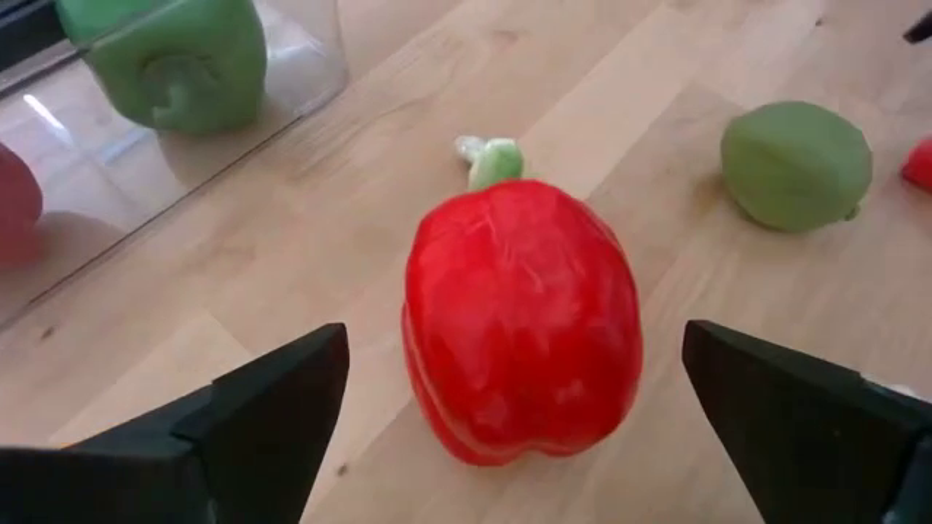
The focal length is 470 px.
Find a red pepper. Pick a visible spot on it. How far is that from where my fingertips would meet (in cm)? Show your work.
Where the fingertips would meet: at (513, 349), depth ≈ 11.0 cm
Red pepper: at (522, 325), depth ≈ 12.0 cm
Ahead = object depth − fingertip depth = 12.0 − 11.0 = 1.0 cm
Right of the fingertips ≈ 0.3 cm
Down from the fingertips ≈ -0.4 cm
Total distance = √(ahead² + right² + down²) = √(1.0² + 0.3² + (-0.4)²) = 1.1 cm
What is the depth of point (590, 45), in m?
0.272
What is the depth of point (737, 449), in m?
0.088
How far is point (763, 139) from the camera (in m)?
0.192
